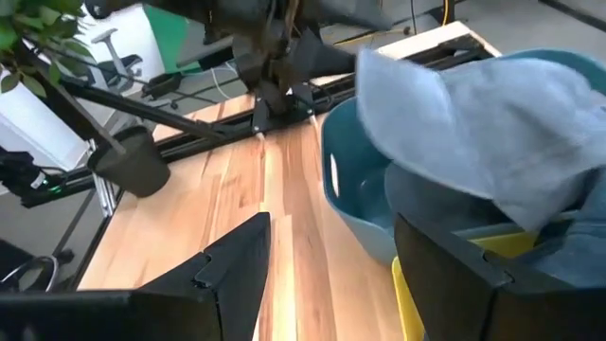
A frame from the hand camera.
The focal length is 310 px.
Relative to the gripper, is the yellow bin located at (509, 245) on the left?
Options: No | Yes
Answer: No
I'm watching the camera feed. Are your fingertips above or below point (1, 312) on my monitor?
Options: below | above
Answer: above
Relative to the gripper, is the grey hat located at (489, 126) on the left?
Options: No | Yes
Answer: No
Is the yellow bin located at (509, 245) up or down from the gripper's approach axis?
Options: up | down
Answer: down
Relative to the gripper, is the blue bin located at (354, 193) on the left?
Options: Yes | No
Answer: No
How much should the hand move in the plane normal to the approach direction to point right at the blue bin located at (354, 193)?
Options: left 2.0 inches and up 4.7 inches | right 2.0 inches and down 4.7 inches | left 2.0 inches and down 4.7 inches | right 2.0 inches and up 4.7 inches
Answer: right 2.0 inches and down 4.7 inches
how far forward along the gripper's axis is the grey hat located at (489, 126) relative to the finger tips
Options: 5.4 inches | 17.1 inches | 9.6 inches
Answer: 5.4 inches
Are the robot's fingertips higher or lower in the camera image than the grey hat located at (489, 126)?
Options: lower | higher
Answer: lower
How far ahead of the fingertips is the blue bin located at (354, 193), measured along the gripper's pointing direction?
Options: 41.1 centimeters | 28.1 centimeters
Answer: 28.1 centimeters
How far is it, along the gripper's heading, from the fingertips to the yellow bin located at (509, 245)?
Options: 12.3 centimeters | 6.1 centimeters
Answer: 12.3 centimeters
